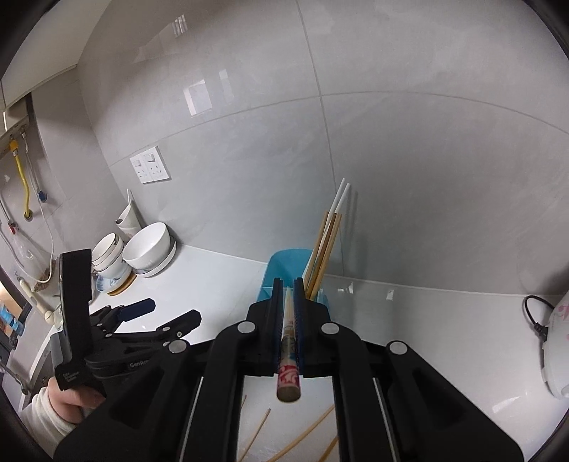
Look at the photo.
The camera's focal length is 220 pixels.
estimated depth of the surface at (274, 370): 67 mm
depth to the surface at (233, 268): 533 mm
the surface at (384, 377) depth value: 61 mm
the surface at (383, 80) depth (from camera): 189 mm
farther item, the surface at (358, 84) vs the surface at (244, 235): the surface at (244, 235)
spatial distance the surface at (233, 268) to the surface at (244, 235): 106 mm
